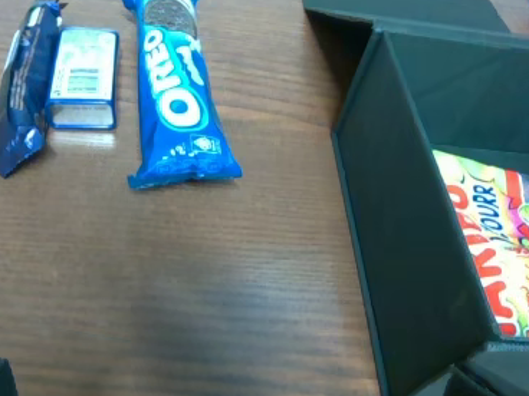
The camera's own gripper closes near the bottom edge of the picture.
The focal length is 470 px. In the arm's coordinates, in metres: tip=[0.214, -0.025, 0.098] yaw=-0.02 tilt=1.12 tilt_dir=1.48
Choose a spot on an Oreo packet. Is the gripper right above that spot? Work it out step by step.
Oreo packet: pixel (19, 124)
Going straight down, the gripper lands: below the image
Gap right in the image: about -0.098 m
Gap up in the image: about 0.159 m
Image right, in the arm's axes = (cos(yaw), sin(yaw)) = (cos(-0.02), sin(-0.02)) = (1.000, -0.020)
Image up, in the arm's axes = (-sin(yaw), cos(yaw)) = (0.020, 1.000)
Move = gap right * image right + gap up * image up = -0.098 * (1.000, -0.020) + 0.159 * (0.020, 1.000) = (-0.095, 0.161) m
Target = tip + move = (0.214, -0.025) + (-0.095, 0.161) = (0.119, 0.136) m
Distance to move = sqrt((-0.095)^2 + 0.161^2) = 0.187 m
Lined up (within 0.02 m)? 0.187 >= 0.02, so no
